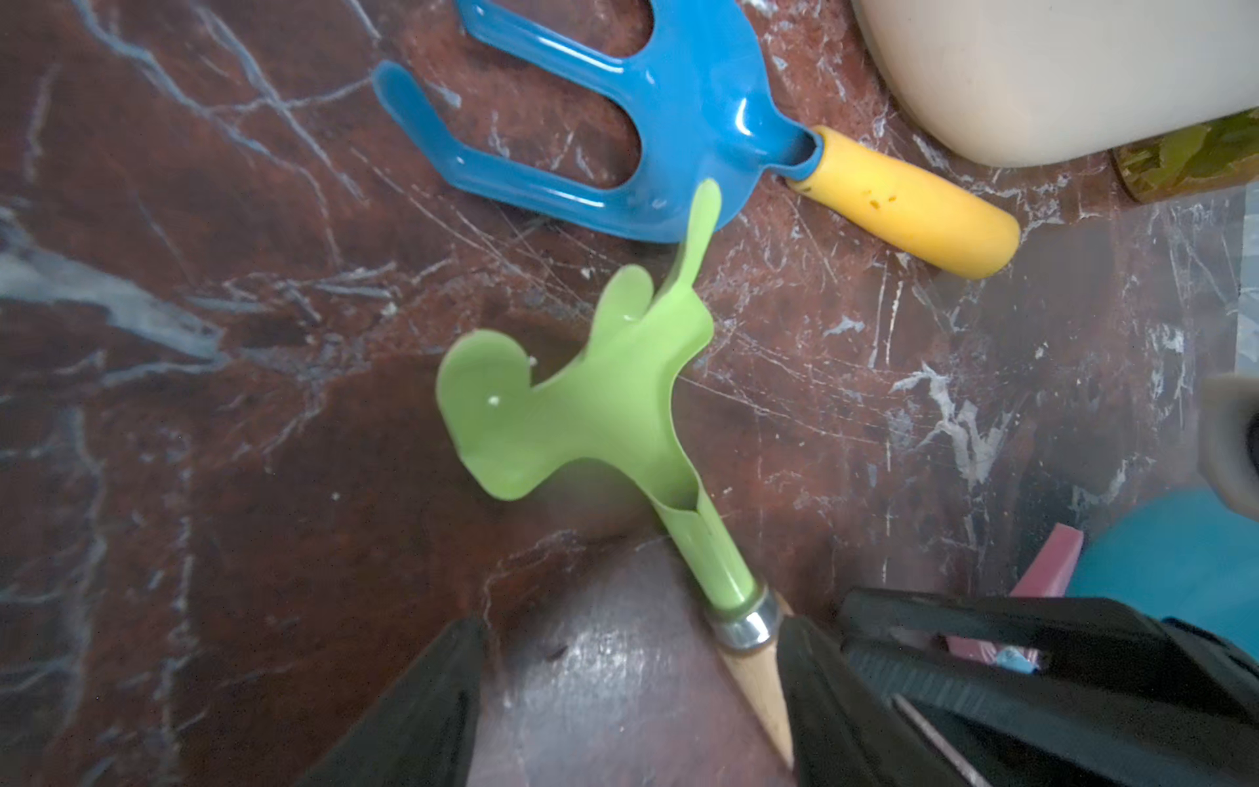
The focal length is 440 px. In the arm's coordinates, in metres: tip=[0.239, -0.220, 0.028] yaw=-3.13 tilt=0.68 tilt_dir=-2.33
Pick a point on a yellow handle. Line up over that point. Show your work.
Yellow handle: at (928, 217)
Spot straight below the gripper: (590, 603)
Error right in the picture ≈ 0.116 m
Error up in the picture ≈ 0.105 m
Picture right, in the arm's axes = (cos(yaw), sin(yaw)) = (cos(-3.13), sin(-3.13)) = (-1.000, -0.012)
Picture up, in the arm's axes = (-sin(yaw), cos(yaw)) = (0.012, -1.000)
Move = error right × picture right + error up × picture up = 0.116 × (-1.000, -0.012) + 0.105 × (0.012, -1.000) = (-0.115, -0.106) m
New position = tip + move = (0.239, -0.220) + (-0.115, -0.106) = (0.124, -0.326) m
Distance to move = √((-0.115)² + (-0.106)²) = 0.156 m
Lined up to begin with (within 0.02 m)? 0.156 ≥ 0.02, so no
